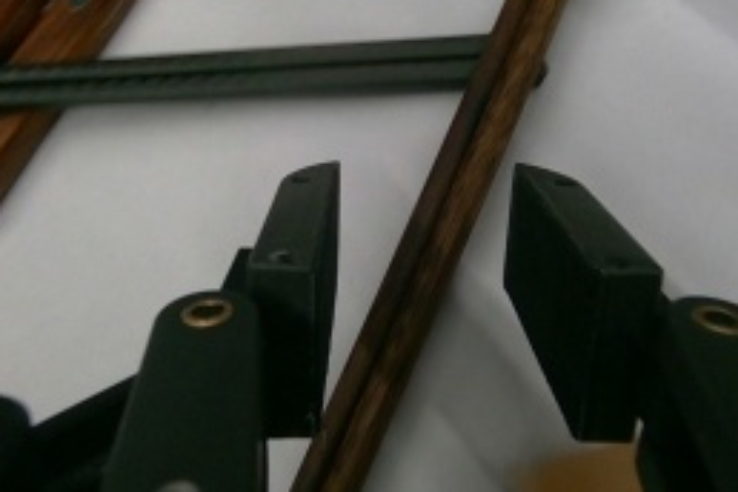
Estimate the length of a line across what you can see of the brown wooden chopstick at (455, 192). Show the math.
True size ≈ 1.2 cm
Opposite edges: (428, 181), (481, 204)
Size in the image = √((481 - 428)² + (204 - 181)²) = 58 px
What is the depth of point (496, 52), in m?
0.135
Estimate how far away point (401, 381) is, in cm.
11.5
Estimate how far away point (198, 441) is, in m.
0.050
